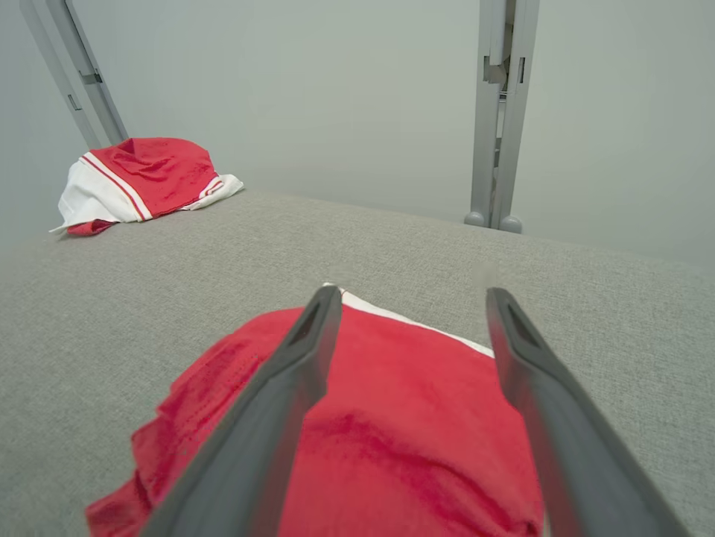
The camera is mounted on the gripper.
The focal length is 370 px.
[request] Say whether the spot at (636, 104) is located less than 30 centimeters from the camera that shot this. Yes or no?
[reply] No.
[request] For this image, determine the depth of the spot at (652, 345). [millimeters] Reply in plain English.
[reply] The distance from the camera to the spot at (652, 345) is 226 millimeters.
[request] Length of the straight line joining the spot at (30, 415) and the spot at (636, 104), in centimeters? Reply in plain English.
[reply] Measured in 3D, the distance from the spot at (30, 415) to the spot at (636, 104) is 72.9 centimeters.
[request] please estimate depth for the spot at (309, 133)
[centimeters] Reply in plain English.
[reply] The distance from the camera to the spot at (309, 133) is 77.8 centimeters.
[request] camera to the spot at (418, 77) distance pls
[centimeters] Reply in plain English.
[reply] From the viewpoint of this photo, the spot at (418, 77) is 60.5 centimeters away.
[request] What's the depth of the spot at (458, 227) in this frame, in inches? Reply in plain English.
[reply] Relative to the camera, the spot at (458, 227) sits at a depth of 16.0 inches.
